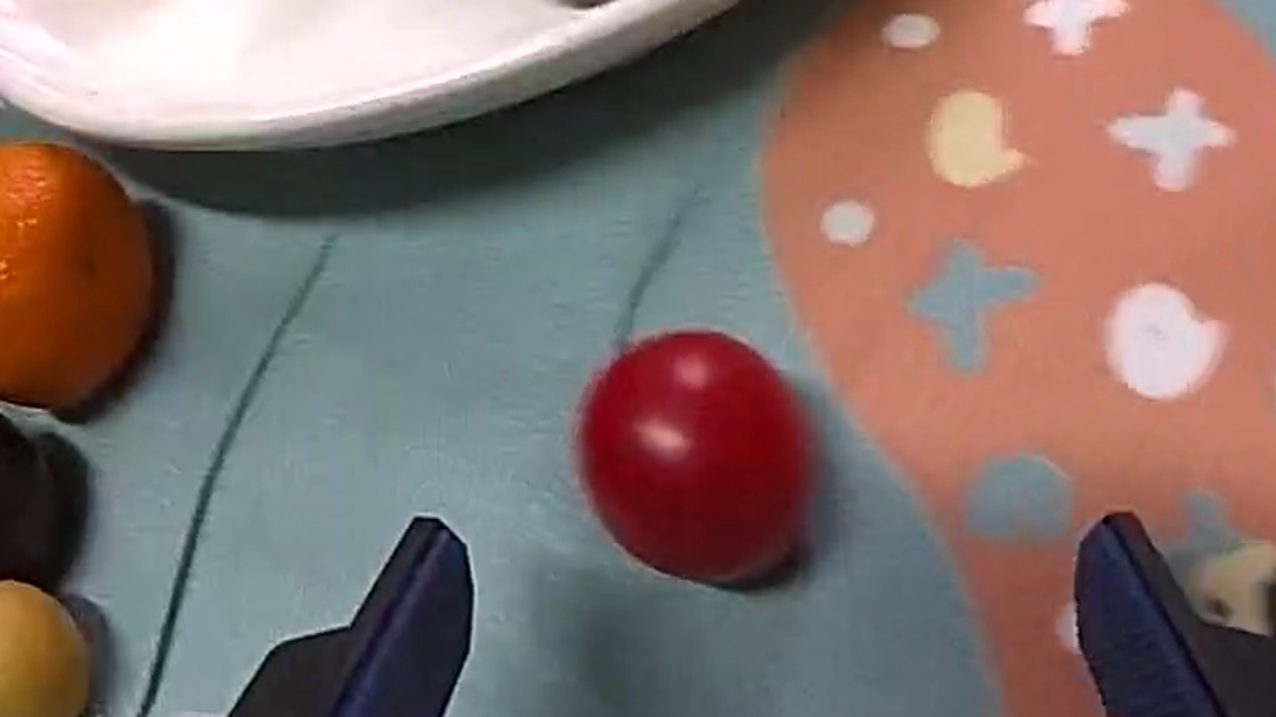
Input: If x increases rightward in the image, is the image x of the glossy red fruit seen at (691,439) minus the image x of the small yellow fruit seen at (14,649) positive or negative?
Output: Positive
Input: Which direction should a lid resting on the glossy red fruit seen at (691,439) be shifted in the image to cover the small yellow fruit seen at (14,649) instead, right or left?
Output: Left
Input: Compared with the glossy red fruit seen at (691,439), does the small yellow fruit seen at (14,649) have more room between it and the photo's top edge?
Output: Yes
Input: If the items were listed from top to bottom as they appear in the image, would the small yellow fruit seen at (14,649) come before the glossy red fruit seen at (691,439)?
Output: No
